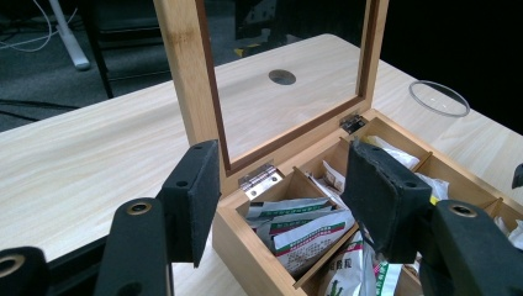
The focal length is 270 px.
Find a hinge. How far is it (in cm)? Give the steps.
Location: (264, 176)
Endpoints: (254, 172), (266, 189)
Apparent size = √((266 − 254)² + (189 − 172)²) = 21 px
Actual size ≈ 1.7 cm
Depth = focal length × actual size / apparent size = 270 × 1.7 / 21 = 21.9 cm
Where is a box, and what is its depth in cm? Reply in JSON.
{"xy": [268, 158], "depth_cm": 22.9}
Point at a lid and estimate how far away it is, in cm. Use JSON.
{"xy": [268, 101], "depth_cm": 21.4}
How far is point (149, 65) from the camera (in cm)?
151.0
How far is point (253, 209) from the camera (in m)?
0.193
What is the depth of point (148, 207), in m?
0.068
